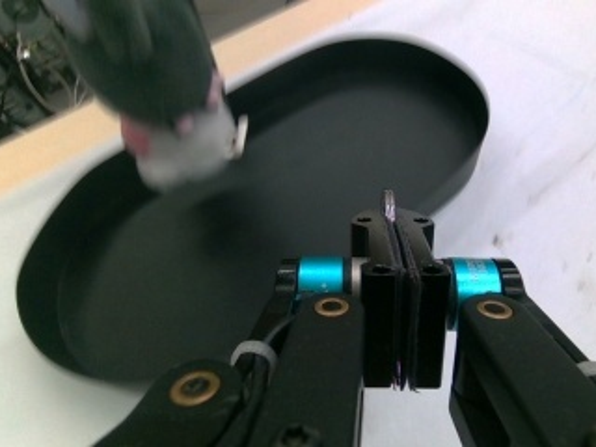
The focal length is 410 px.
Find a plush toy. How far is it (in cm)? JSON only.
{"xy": [140, 53], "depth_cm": 15.7}
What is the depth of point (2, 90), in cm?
112.7
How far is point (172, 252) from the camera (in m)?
0.244
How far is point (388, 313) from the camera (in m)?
0.080
